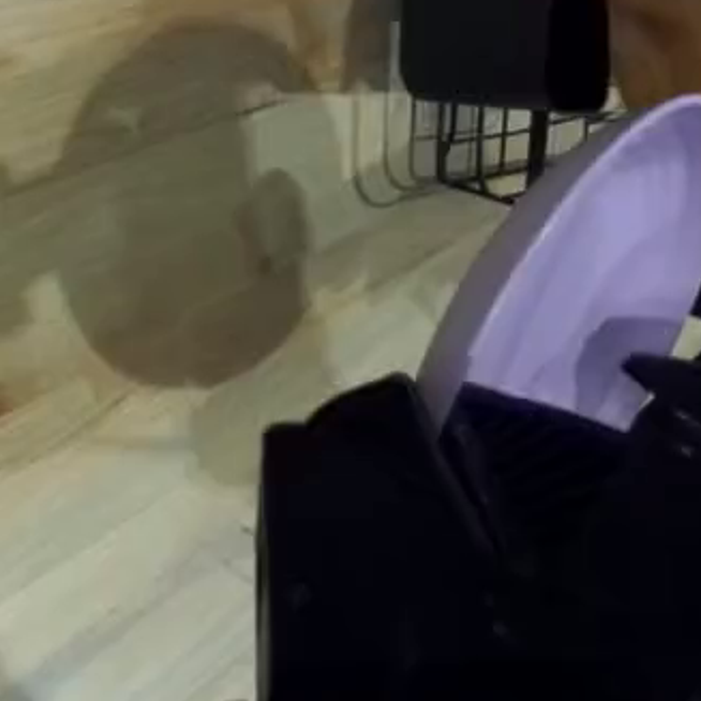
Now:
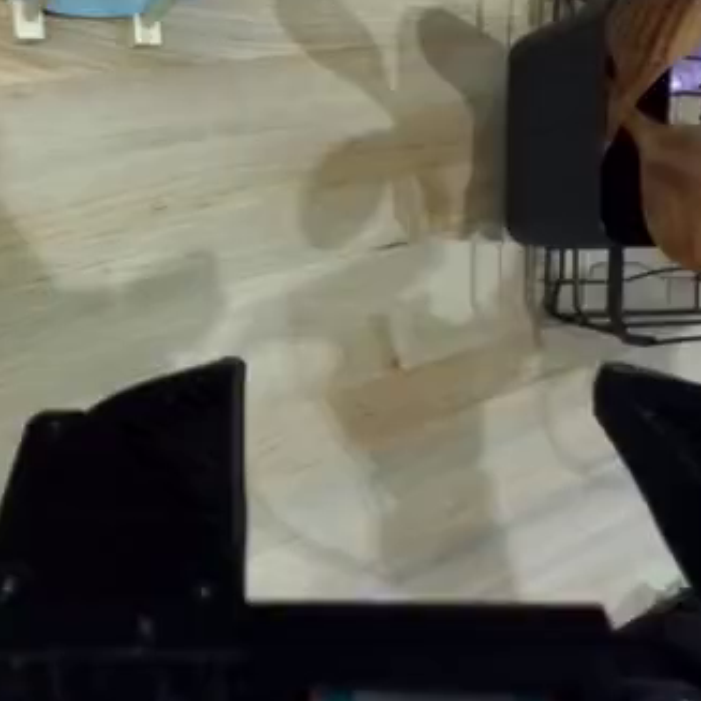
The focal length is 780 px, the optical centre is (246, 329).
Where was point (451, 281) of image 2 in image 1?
[329, 150]
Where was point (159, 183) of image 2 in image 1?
out of view
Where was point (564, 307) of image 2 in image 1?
[456, 170]
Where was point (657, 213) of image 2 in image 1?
[634, 83]
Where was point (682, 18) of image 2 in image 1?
out of view
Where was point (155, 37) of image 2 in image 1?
out of view
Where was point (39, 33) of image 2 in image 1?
out of view
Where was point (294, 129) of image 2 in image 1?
out of view
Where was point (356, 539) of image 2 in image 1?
[226, 482]
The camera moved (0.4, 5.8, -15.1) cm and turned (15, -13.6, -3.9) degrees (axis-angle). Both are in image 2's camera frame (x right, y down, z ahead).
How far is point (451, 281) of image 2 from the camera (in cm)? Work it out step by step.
In image 1: (329, 150)
Lens distortion: small
Without the rotation = (329, 150) rotated by (-15, 13.6, 3.9) degrees = (527, 367)
Disparity in y = 367 - 281 = 86 px
Pixels from centre = 367 - 329 = 38 px
Depth = (focal length * move down - pixels from centre * move ahead) / disparity = (780 * 5.8 - 38 * (-15.1)) / 86 = (4524 - (-573.8)) / 86 = 5097.8 / 86 = 59.3 cm
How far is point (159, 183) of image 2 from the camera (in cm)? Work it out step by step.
In image 1: out of view, so can't triangulate
Estimated depth ~ 48.6 cm
